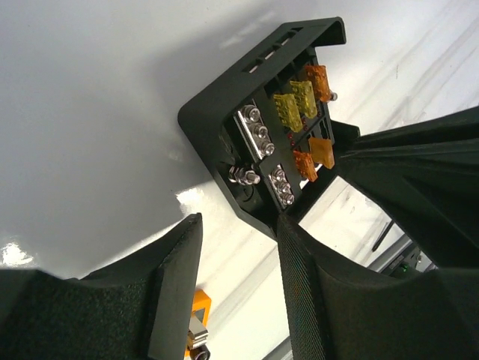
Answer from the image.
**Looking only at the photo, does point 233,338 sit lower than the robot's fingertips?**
Yes

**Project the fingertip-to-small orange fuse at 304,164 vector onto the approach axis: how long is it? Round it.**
3 cm

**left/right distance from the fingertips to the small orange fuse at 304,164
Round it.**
Right by 4 cm

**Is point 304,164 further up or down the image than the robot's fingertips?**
Up

